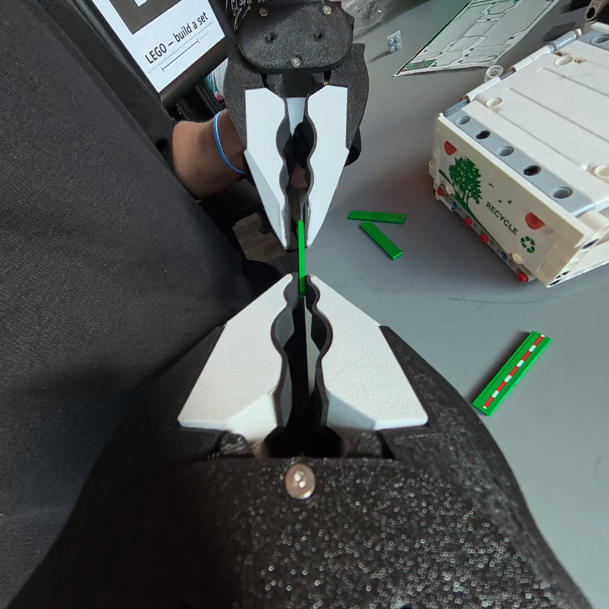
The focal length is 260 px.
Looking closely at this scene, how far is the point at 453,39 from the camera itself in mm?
299

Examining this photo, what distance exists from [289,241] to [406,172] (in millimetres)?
142

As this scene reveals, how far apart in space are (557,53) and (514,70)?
17mm

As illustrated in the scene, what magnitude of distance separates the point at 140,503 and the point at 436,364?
5.50 inches

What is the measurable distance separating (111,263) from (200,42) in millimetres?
541

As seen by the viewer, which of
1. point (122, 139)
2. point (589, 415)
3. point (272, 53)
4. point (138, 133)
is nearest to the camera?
point (589, 415)

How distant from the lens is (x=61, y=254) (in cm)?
14.7

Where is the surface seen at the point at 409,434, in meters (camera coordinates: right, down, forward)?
(0.025, 0.031, 0.061)

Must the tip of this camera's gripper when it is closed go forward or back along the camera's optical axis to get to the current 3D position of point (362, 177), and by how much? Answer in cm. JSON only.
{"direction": "forward", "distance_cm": 9.6}

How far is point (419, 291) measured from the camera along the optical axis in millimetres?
166

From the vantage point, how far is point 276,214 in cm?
15.6

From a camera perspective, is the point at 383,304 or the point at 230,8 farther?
the point at 230,8

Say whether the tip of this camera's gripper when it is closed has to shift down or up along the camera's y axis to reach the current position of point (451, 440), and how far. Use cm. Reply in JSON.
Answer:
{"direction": "down", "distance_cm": 4.7}

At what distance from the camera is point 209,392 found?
0.233ft

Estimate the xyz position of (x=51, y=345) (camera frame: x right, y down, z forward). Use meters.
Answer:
(-0.130, 0.021, 0.131)

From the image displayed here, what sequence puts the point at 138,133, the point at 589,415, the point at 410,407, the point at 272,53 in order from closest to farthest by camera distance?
1. the point at 410,407
2. the point at 589,415
3. the point at 272,53
4. the point at 138,133

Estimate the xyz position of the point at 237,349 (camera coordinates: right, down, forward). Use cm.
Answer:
(-2.3, 1.5, 8.6)

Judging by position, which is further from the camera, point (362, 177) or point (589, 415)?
point (362, 177)

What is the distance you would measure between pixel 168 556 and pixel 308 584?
0.89 inches

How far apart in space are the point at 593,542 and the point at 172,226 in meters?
0.297

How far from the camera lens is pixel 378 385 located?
0.240 ft

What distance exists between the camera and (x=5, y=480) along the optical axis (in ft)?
0.371

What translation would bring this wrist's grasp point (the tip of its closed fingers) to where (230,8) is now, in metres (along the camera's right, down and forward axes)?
(-0.166, -0.656, 0.427)

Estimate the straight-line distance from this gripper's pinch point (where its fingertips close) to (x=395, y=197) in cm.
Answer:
12.6

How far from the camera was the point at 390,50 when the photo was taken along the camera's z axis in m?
0.352

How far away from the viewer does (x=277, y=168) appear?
0.155 metres

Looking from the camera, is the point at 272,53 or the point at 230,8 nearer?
the point at 272,53
